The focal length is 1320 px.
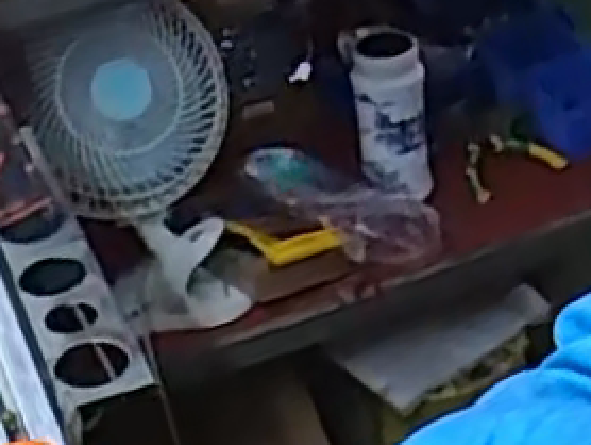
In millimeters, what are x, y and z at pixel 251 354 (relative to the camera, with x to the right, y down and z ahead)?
(-42, 129, 1284)

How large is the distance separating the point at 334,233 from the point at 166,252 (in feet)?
0.526

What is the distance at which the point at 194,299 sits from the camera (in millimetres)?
1261

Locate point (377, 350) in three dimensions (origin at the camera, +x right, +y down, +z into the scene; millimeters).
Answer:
(92, 144, 1478)

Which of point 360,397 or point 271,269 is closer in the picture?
point 271,269

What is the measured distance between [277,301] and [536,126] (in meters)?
0.359

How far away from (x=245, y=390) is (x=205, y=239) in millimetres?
186

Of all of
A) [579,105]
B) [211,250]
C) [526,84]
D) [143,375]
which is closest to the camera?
[143,375]

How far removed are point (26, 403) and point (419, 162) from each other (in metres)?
0.744

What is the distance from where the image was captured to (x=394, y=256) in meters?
1.294

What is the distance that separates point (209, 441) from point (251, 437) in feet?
0.143

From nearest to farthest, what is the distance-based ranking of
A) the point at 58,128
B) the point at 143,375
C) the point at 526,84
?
the point at 143,375, the point at 58,128, the point at 526,84

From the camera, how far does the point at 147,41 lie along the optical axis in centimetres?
116.3

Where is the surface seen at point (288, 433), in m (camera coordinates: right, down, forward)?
(-0.008, 0.215, 1.344)

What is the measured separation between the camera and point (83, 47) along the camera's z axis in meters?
1.125

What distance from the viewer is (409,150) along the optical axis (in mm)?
1342

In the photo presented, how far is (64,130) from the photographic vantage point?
1.133 m

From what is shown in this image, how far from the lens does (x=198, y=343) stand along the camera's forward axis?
1.254 meters

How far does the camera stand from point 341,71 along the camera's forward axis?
5.011 feet

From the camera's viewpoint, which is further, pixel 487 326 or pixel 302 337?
pixel 487 326

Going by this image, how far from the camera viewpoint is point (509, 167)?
1408 mm

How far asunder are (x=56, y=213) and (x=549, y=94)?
0.729 meters

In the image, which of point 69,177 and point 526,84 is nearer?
point 69,177
